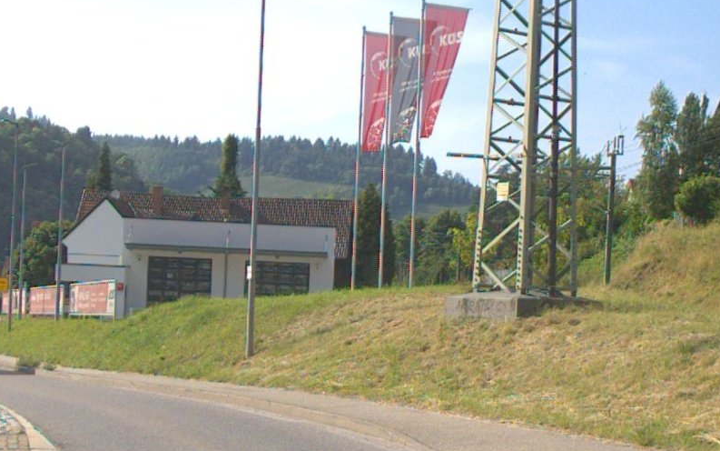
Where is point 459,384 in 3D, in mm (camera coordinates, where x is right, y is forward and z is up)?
(1483, 21759, -2247)

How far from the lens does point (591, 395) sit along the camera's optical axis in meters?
18.3

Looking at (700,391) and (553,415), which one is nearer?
(700,391)

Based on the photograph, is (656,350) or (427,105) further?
(427,105)

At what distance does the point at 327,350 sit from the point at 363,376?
3.25 m

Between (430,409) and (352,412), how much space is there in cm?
115

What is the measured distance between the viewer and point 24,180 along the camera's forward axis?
60564 mm

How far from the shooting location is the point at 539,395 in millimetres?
19109

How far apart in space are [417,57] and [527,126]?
555 inches

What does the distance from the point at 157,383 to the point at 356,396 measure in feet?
20.5

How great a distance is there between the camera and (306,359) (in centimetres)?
2736

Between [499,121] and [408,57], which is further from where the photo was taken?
[408,57]

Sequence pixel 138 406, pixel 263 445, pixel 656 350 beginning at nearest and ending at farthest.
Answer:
pixel 263 445 → pixel 656 350 → pixel 138 406

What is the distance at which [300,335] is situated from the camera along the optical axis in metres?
29.6

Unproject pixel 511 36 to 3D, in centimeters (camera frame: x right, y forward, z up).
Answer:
(263, 2564, 311)

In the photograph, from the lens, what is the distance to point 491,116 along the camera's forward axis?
26.0 meters

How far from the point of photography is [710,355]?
18.2 m

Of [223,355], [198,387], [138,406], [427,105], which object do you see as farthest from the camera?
[427,105]

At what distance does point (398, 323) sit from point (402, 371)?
3342mm

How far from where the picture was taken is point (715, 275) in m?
73.4

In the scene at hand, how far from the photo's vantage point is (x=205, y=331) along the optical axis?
3349cm

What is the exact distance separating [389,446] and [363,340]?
37.1ft

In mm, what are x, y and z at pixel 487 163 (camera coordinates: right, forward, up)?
(2236, 25913, 1041)
